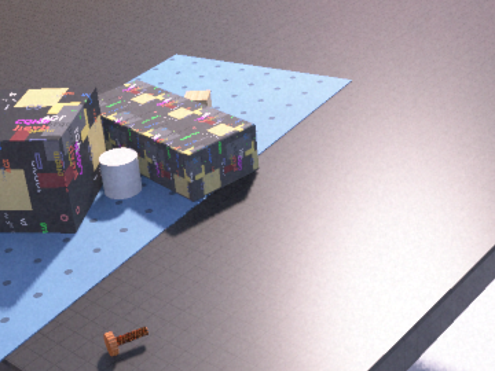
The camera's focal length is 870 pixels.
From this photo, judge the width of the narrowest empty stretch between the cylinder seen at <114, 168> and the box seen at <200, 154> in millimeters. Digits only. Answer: 9
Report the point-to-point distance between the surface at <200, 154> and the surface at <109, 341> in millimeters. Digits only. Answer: 196
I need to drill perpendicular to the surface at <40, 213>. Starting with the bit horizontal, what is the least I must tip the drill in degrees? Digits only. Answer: 0
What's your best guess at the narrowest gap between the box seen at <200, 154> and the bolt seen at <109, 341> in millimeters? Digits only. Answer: 163
